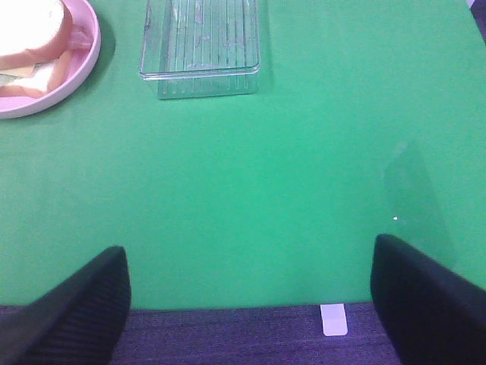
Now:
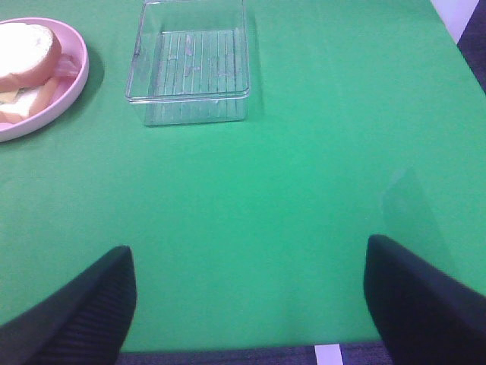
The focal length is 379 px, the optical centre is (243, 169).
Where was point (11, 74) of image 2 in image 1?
[27, 50]
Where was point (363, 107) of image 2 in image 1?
[371, 78]
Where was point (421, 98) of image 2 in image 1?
[430, 68]
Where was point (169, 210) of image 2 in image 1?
[185, 182]
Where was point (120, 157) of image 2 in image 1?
[136, 130]
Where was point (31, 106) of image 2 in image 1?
[48, 80]
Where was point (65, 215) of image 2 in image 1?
[89, 187]
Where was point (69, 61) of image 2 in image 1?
[81, 32]
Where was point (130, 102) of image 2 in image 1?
[144, 78]
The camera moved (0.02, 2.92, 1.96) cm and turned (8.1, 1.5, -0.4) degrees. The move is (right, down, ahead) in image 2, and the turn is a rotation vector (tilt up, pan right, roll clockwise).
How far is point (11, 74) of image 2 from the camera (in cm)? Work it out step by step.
Match in image 1: (27, 50)
Lens distortion: small
With the camera's turn undone = (27, 50) rotated by (-8.1, -1.5, 0.4) degrees = (22, 104)
Shift in y = 104 - 74 = 30 px
Pixels from centre = 104 - 169 = -65 px
Depth = (focal length * move down - pixels from centre * move ahead) / shift = (379 * 2.92 - (-65) * 1.96) / 30 = (1106.68 - (-127.4)) / 30 = 1234.08 / 30 = 41.1 cm
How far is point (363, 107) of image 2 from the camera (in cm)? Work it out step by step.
Match in image 1: (371, 78)
Lens distortion: small
With the camera's turn undone = (371, 78) rotated by (-8.1, -1.5, 0.4) degrees = (358, 135)
Shift in y = 135 - 107 = 28 px
Pixels from centre = 135 - 169 = -34 px
Depth = (focal length * move down - pixels from centre * move ahead) / shift = (379 * 2.92 - (-34) * 1.96) / 28 = (1106.68 - (-66.64)) / 28 = 1173.32 / 28 = 41.9 cm
